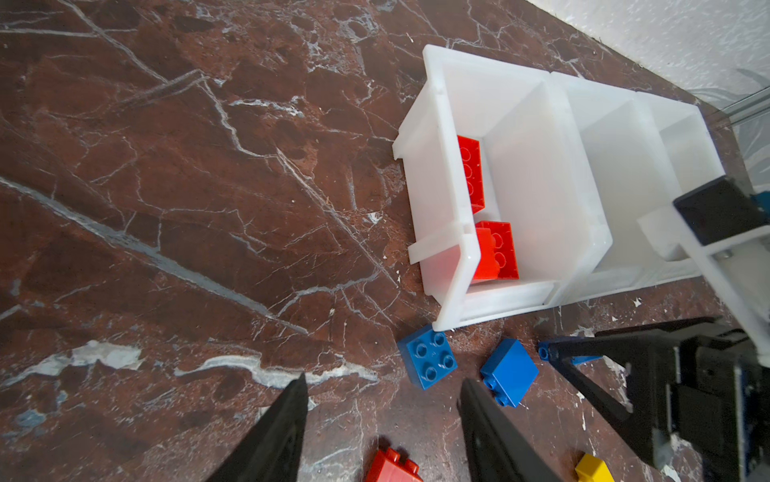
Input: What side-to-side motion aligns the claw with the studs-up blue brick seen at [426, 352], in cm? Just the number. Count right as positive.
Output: +3.2
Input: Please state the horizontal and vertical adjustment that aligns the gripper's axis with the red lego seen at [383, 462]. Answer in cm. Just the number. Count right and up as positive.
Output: +0.1, -11.0
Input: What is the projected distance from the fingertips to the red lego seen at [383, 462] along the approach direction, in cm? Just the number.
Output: 3.4
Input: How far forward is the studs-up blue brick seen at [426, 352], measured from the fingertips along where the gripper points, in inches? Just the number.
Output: 3.0
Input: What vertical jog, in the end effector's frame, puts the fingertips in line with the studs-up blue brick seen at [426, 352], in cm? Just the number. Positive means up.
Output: -6.6
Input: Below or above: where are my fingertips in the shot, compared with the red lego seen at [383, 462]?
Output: above
